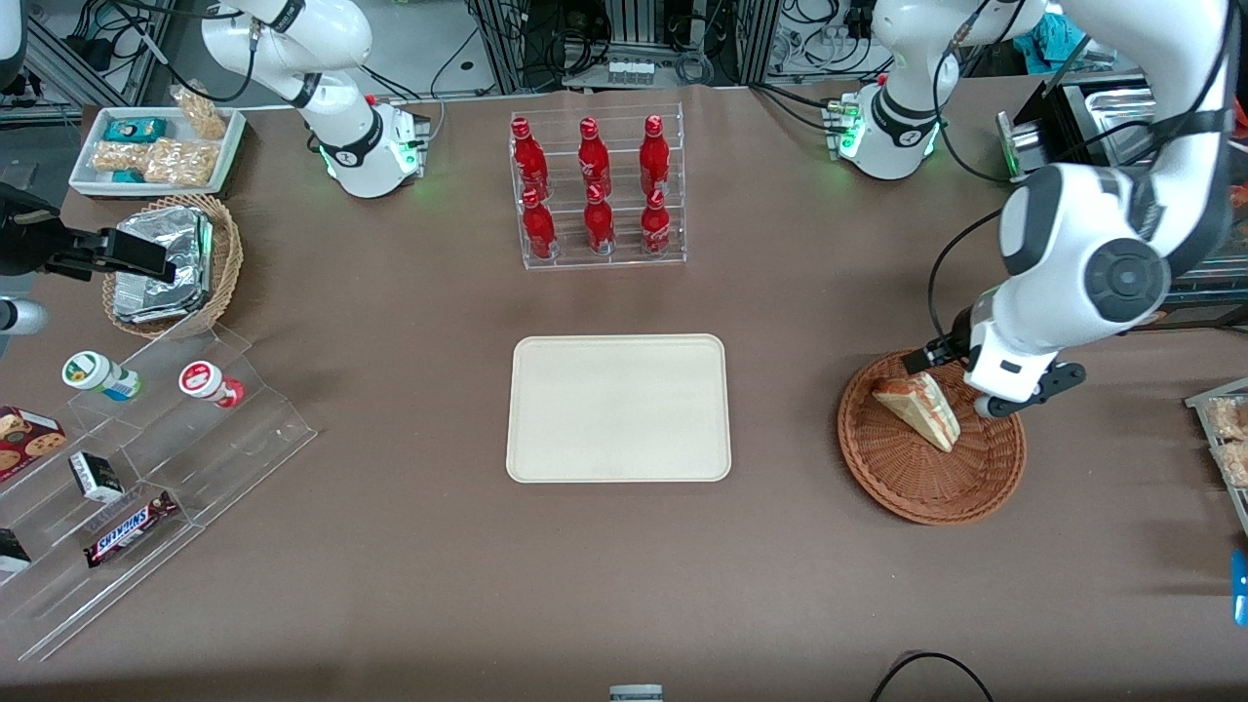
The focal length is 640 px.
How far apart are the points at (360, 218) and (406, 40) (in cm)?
147.8
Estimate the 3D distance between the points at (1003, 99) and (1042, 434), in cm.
71.8
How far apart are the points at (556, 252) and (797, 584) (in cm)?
71.6
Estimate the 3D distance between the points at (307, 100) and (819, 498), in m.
1.075
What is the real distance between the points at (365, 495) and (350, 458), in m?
0.071
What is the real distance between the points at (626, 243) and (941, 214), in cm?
60.6
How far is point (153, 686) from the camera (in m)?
0.974
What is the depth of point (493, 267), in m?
1.236
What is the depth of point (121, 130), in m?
1.345
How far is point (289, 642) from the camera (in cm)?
99.2
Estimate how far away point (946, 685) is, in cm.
93.2
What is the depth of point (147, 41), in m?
2.494
